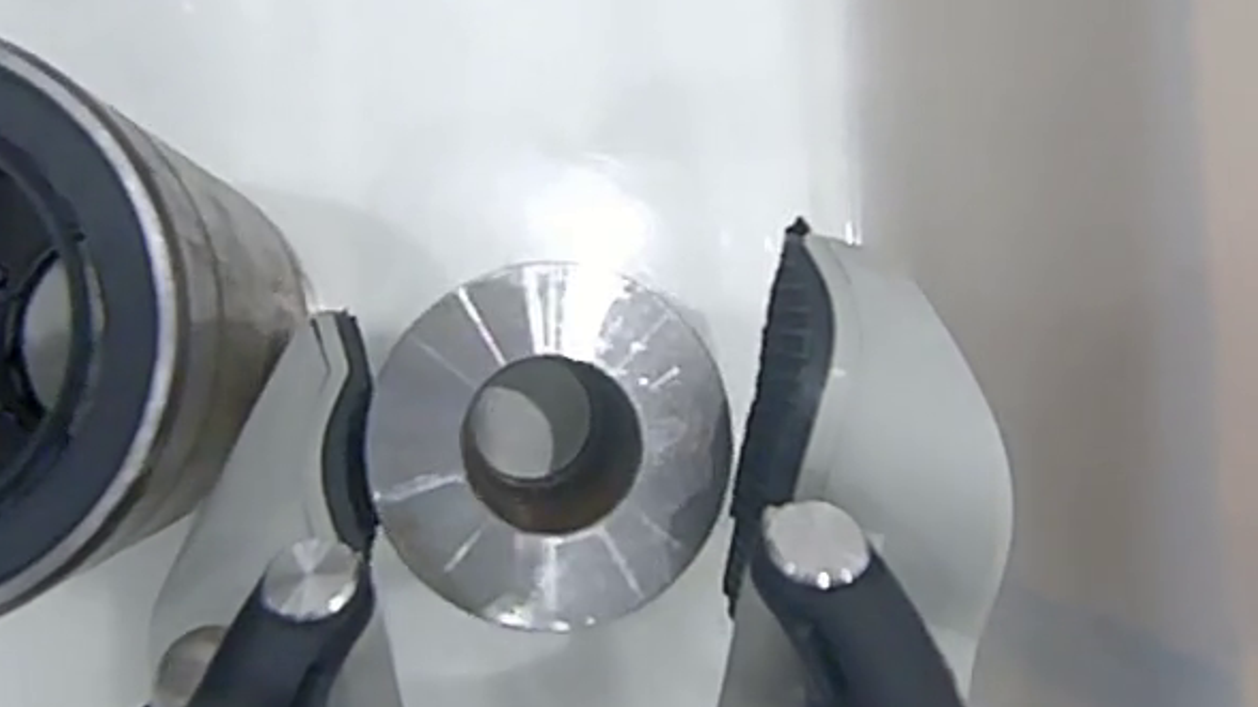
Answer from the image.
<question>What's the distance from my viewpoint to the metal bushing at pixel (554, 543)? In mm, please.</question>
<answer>Roughly 102 mm.</answer>
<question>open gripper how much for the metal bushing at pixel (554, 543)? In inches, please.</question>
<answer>The metal bushing at pixel (554, 543): about 1.4 in.</answer>
